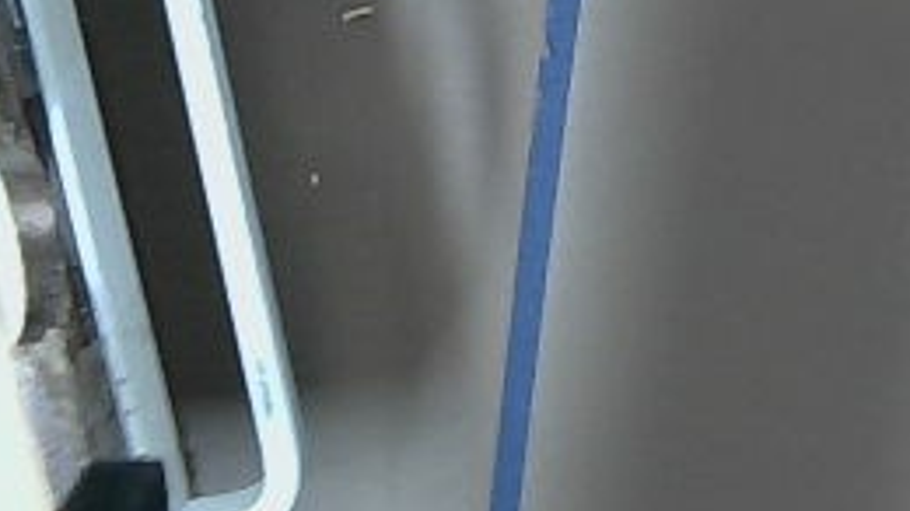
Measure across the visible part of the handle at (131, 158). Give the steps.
Physical size ≈ 3.6 cm
Edges: (61, 174), (235, 135)
Size in pixels = √((235 - 61)² + (174 - 135)²) = 178 px
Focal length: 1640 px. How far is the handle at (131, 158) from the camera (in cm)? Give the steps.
Depth = focal length · physical size / size in pixels = 1640 · 3.6 / 178 = 33.2 cm
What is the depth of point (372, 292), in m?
0.506
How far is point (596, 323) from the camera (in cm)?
50.6
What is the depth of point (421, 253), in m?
0.502
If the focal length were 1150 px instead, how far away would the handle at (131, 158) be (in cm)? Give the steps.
Depth = focal length · physical size / size in pixels = 1150 · 3.6 / 178 = 23.3 cm
